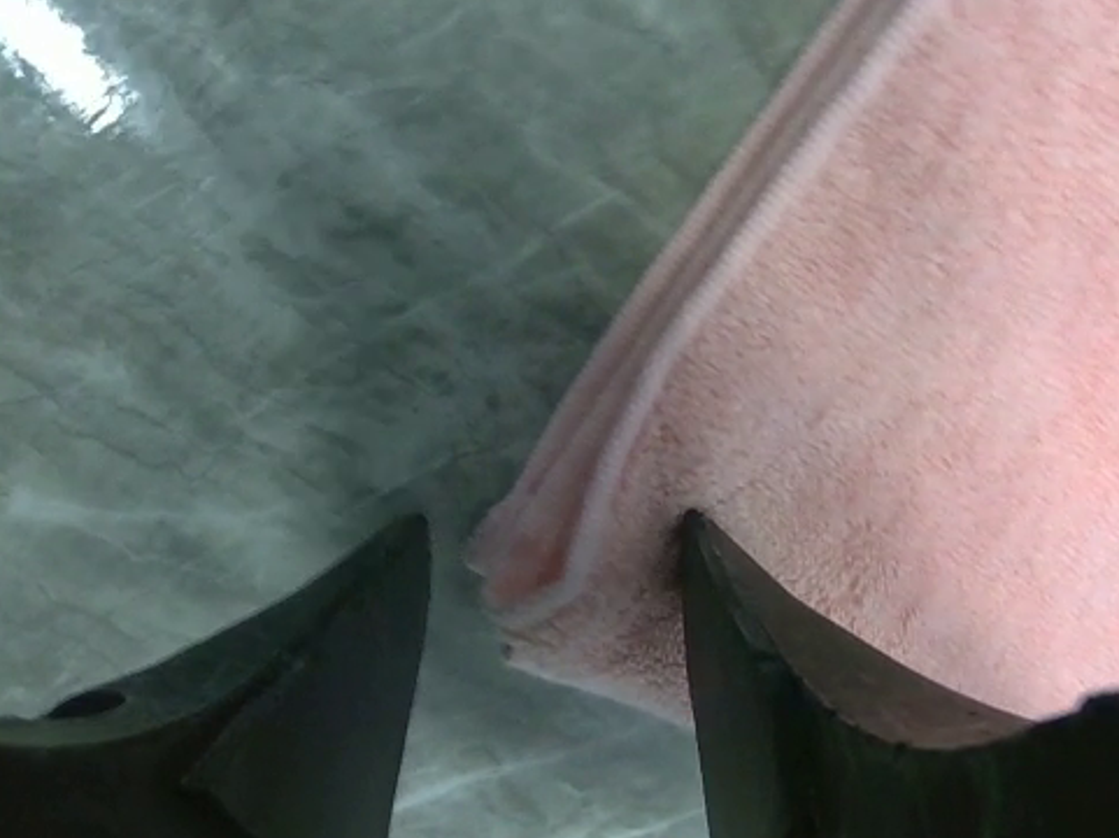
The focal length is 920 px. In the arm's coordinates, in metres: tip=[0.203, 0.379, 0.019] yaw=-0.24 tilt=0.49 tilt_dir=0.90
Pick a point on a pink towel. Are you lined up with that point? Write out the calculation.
Pink towel: at (966, 348)
Going straight down, the gripper lands at: (545, 523)
Offset right in the image ≈ 0.074 m
Offset up in the image ≈ 0.026 m
Image right, in the arm's axes = (cos(yaw), sin(yaw)) = (cos(-0.24), sin(-0.24)) = (0.971, -0.238)
Image up, in the arm's axes = (-sin(yaw), cos(yaw)) = (0.238, 0.971)
Move = offset right × image right + offset up × image up = 0.074 × (0.971, -0.238) + 0.026 × (0.238, 0.971) = (0.078, 0.008) m
Target = tip + move = (0.203, 0.379) + (0.078, 0.008) = (0.281, 0.387) m
Length of the move = √(0.078² + 0.008²) = 0.078 m
Lined up (within 0.02 m)? 0.078 ≥ 0.02, so no
